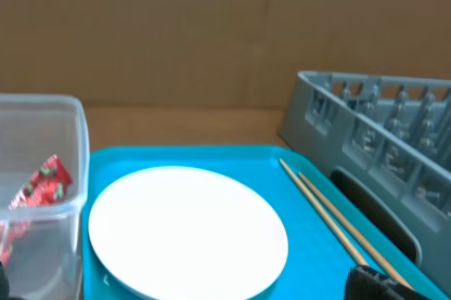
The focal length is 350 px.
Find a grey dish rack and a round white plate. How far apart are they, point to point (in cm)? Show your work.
Grey dish rack: pixel (419, 138), depth ≈ 57.5 cm
Round white plate: pixel (190, 236), depth ≈ 34.2 cm
Gap in the image plane ≈ 40.0 cm
Depth gap = 57.5 − 34.2 = 23.3 cm
Total distance = √(gap in the image plane² + depth gap²) = √(40.0² + 23.3²) = 46.3 cm
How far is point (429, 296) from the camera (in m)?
0.310
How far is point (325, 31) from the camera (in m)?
0.628
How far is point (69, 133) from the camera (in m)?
0.348
